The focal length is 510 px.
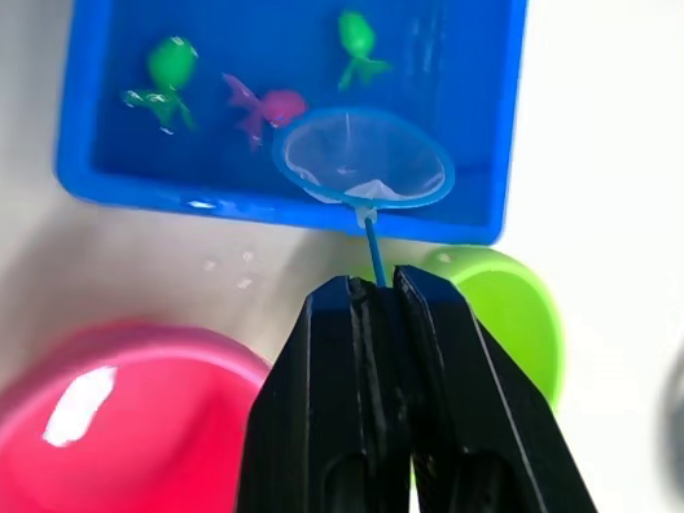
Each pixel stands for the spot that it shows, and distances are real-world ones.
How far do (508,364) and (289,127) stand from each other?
147 mm

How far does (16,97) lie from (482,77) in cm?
20.3

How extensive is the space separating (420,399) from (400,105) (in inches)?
8.91

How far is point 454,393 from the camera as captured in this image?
6.2 centimetres

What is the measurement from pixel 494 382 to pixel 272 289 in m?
0.19

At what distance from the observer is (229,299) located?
23.9cm

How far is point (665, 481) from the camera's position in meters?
0.46

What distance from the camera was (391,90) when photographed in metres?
0.27

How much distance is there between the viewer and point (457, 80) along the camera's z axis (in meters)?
0.26

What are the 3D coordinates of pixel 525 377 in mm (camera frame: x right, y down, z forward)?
(24, 16, 66)

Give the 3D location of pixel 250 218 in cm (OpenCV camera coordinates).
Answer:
(-3.6, -1.5, 19.8)

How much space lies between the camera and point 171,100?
0.21 metres

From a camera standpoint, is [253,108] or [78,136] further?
[253,108]

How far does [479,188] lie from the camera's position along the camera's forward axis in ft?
0.81

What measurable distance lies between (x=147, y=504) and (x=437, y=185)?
0.18 m

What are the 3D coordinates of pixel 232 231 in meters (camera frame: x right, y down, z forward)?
(-0.051, -0.012, 0.235)

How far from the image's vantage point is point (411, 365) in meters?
0.07

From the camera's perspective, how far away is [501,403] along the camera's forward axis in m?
0.06

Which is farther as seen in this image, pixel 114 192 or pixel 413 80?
pixel 413 80

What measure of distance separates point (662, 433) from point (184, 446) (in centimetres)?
43.2
